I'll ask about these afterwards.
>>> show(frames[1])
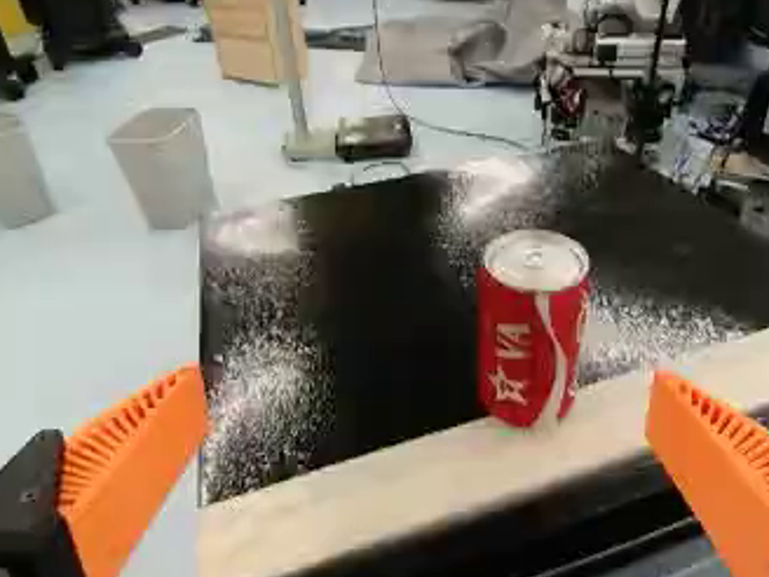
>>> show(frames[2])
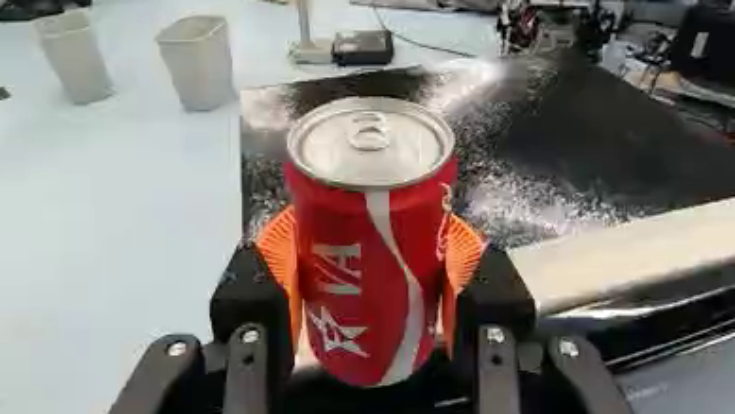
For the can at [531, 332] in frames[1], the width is 5.7 centimeters.
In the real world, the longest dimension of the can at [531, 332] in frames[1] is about 11.3 centimeters.
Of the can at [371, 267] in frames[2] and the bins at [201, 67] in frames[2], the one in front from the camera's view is the can.
